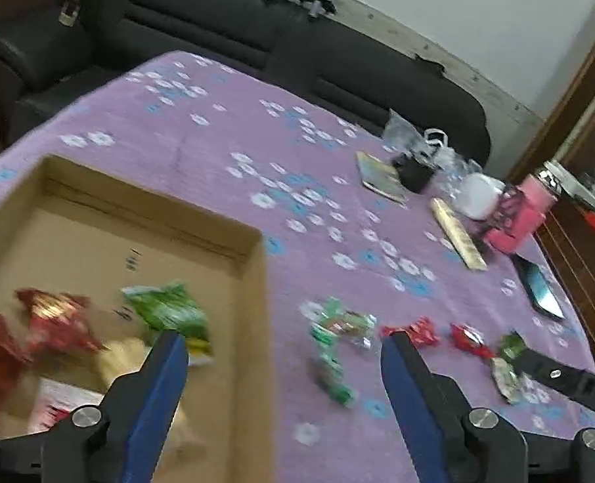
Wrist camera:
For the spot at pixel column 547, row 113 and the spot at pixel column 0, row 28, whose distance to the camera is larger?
The spot at pixel column 547, row 113
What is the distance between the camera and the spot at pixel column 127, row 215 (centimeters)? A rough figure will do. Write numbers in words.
Thirty-two centimetres
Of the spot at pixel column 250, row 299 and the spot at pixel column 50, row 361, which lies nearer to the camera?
The spot at pixel column 50, row 361
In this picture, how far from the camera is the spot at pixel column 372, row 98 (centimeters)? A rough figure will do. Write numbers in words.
One hundred fifty-three centimetres
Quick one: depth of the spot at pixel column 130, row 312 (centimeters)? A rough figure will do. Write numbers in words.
Twenty-six centimetres
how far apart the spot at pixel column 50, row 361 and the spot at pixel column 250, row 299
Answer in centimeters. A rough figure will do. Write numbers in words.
Sixteen centimetres
